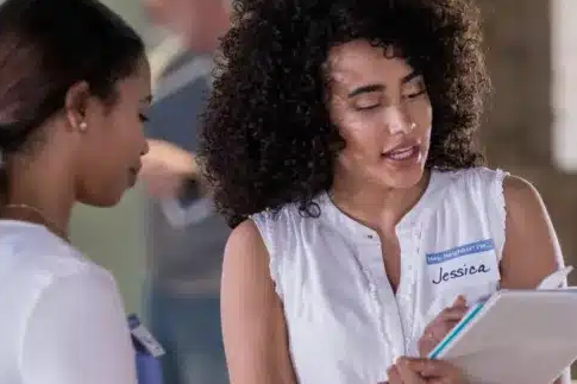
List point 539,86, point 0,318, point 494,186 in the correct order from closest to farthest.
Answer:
1. point 0,318
2. point 494,186
3. point 539,86

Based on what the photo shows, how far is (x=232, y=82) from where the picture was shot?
13.6 feet

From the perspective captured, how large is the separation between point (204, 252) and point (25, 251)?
534cm

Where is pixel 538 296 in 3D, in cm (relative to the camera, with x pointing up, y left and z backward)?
(-11, -26, -319)

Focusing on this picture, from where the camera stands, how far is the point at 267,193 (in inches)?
157

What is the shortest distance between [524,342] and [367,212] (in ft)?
1.74

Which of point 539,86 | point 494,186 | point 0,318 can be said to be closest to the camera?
point 0,318

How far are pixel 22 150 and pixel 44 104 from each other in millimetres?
59

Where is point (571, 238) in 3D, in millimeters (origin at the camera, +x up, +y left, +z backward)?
(-167, -1018, -10865)

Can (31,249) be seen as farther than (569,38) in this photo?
No

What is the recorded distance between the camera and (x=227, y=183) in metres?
4.09

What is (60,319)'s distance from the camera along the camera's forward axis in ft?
10.2

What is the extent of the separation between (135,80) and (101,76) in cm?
9

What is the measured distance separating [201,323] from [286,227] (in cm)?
469

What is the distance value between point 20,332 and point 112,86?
488 mm

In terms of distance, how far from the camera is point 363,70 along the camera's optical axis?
3920mm

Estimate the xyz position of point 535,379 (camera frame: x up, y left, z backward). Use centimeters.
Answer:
(-23, -30, -365)

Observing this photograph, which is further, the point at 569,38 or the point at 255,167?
the point at 569,38

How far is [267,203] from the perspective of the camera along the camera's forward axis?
400 centimetres

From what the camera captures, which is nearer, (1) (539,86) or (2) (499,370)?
(2) (499,370)

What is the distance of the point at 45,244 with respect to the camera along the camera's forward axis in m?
3.25

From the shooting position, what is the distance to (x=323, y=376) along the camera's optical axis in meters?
3.73

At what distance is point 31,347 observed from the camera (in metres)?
3.12
